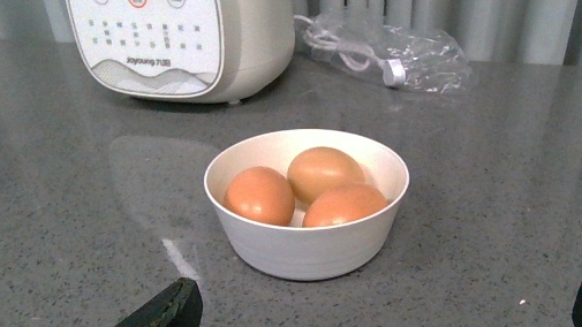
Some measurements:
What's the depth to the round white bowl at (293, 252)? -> 9.2 inches
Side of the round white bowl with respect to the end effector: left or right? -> Left
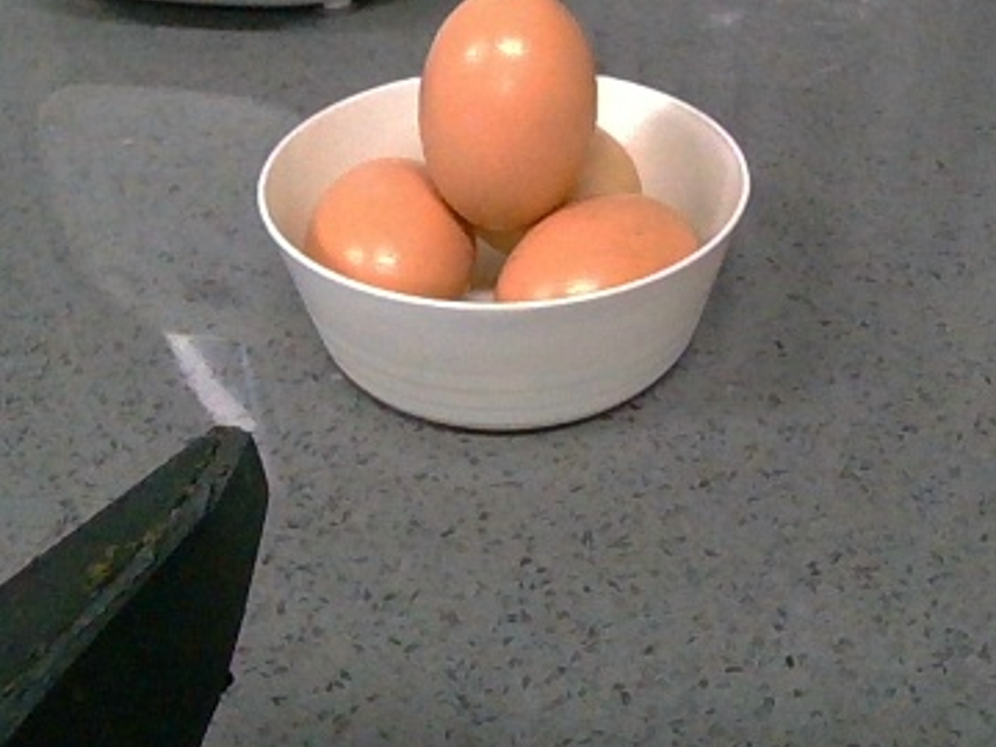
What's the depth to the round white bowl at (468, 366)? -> 9.3 inches
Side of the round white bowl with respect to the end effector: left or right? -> Left
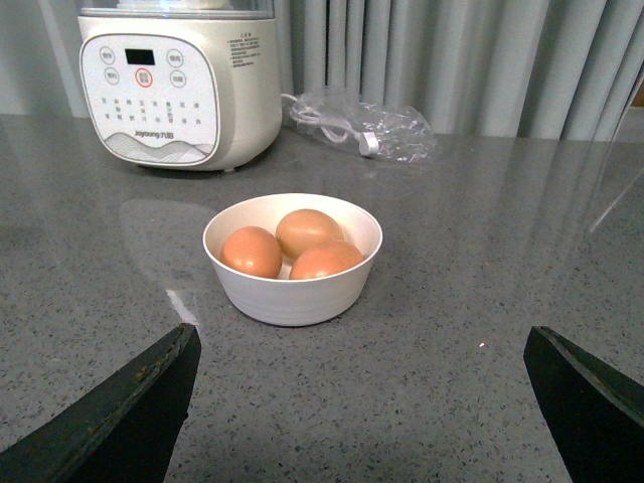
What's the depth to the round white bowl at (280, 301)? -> 9.2 inches
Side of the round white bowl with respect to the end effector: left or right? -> Left
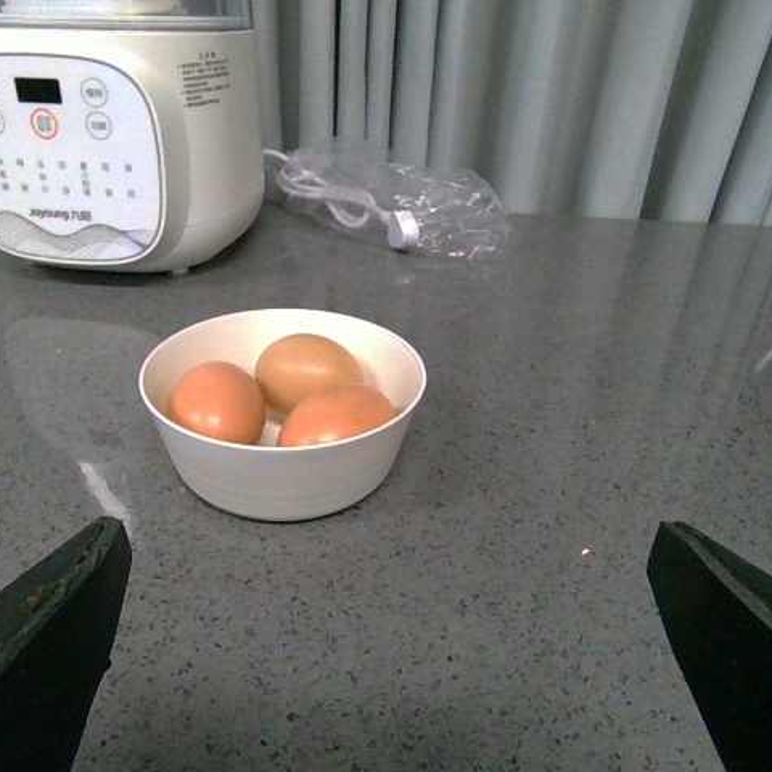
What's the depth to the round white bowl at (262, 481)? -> 9.2 inches
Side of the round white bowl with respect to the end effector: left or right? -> Left
